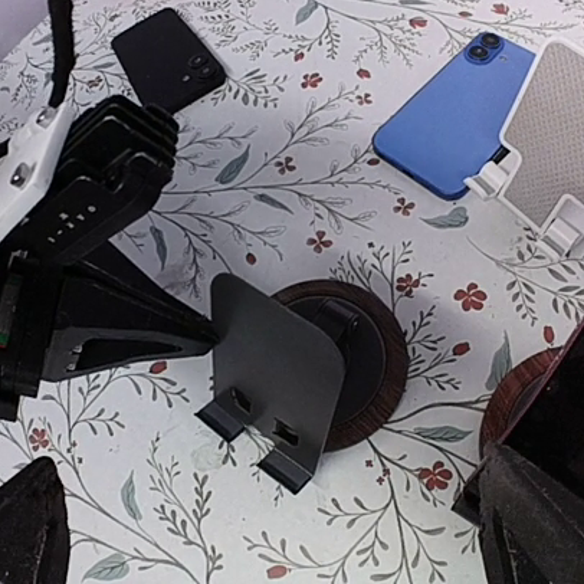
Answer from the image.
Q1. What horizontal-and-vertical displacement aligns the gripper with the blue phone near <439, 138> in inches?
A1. right 4.3 inches, then up 0.7 inches

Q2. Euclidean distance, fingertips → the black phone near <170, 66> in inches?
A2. 14.4 inches

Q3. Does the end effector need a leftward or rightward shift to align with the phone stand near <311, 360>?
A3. right

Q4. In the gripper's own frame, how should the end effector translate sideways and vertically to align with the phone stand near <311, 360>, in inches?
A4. right 0.6 inches, then down 1.3 inches

